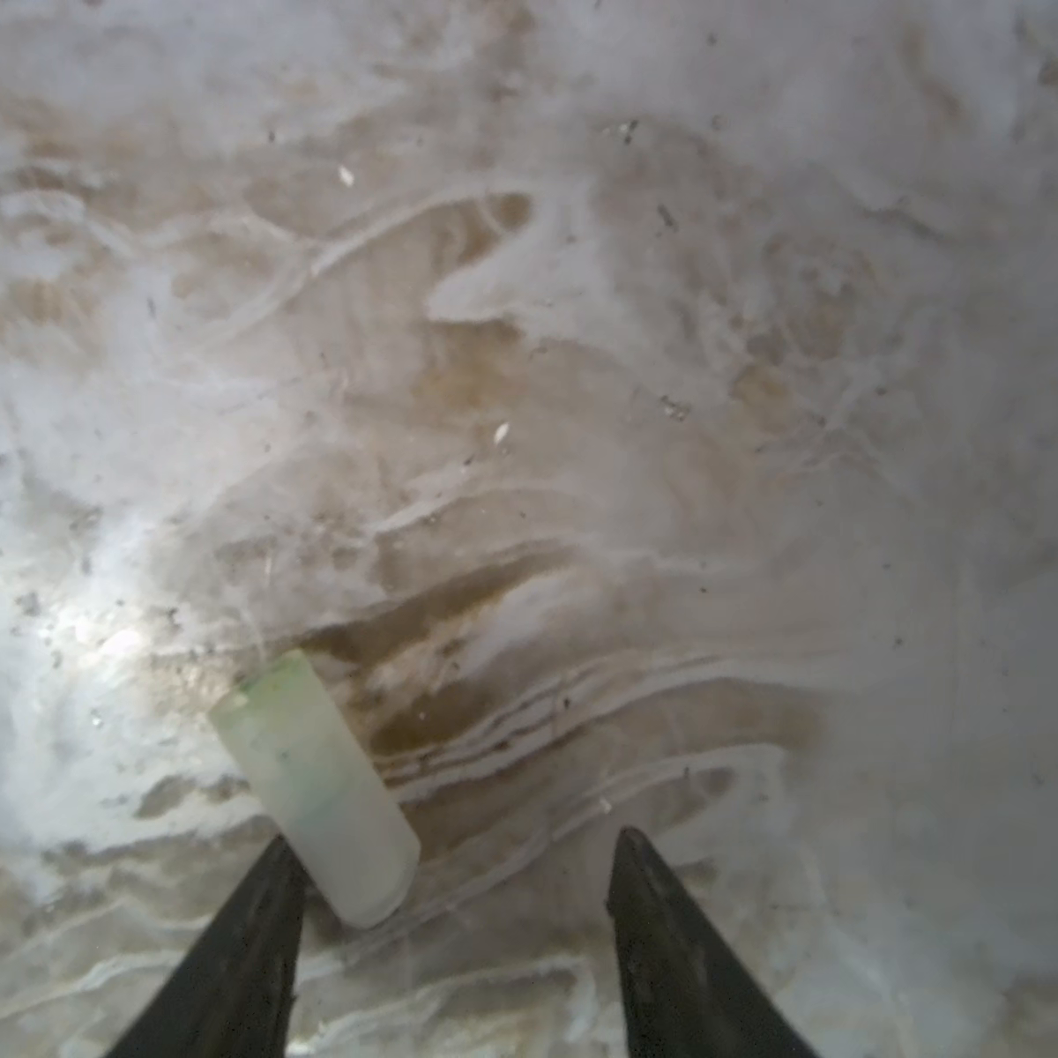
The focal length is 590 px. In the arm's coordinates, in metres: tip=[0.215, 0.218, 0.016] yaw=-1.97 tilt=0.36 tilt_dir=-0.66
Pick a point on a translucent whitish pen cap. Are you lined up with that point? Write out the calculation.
Translucent whitish pen cap: pixel (316, 784)
Going straight down, the gripper lands at: (461, 845)
Error right in the image ≈ -0.023 m
Error up in the image ≈ 0.013 m
Image right, in the arm's axes = (cos(yaw), sin(yaw)) = (cos(-1.97), sin(-1.97)) = (-0.389, -0.921)
Image up, in the arm's axes = (-sin(yaw), cos(yaw)) = (0.921, -0.389)
Move = error right × image right + error up × image up = -0.023 × (-0.389, -0.921) + 0.013 × (0.921, -0.389) = (0.021, 0.016) m
Goal = tip + move = (0.215, 0.218) + (0.021, 0.016) = (0.236, 0.234) m
Length of the move = √(0.021² + 0.016²) = 0.026 m
Lined up (within 0.02 m)? 0.026 ≥ 0.02, so no
